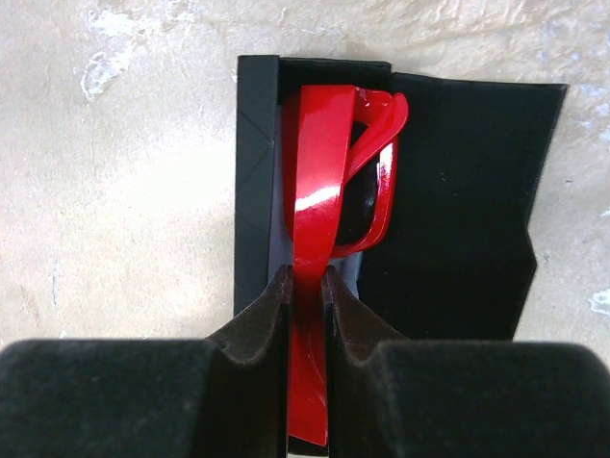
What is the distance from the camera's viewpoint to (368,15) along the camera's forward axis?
5.48 inches

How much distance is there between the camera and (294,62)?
132 millimetres

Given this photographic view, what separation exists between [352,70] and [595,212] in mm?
106

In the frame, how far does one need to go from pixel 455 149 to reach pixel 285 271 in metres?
0.080

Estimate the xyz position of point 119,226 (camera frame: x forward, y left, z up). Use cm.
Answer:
(19.1, 9.3, 0.1)

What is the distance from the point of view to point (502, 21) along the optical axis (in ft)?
0.427

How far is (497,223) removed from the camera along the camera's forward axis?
14.9 cm

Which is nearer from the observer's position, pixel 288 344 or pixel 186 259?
pixel 288 344

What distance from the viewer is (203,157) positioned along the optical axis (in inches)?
6.70

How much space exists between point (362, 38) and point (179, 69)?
77 millimetres

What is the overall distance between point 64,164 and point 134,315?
85 mm

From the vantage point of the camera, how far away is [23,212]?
202mm

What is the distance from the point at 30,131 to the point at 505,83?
0.214 m

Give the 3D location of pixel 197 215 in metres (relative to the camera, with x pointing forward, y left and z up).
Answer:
(0.179, 0.051, 0.007)

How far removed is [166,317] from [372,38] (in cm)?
16.6

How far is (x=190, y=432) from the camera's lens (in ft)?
0.109

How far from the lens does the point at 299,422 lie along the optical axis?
0.149m

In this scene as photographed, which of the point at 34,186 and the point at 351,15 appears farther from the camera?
the point at 34,186

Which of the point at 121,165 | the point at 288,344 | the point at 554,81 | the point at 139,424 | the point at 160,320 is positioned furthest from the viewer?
the point at 160,320

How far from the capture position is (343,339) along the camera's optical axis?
7.7cm

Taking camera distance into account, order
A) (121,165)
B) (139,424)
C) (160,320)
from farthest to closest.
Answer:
1. (160,320)
2. (121,165)
3. (139,424)

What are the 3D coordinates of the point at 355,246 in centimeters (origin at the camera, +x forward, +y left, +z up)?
(14.2, -1.9, -0.7)
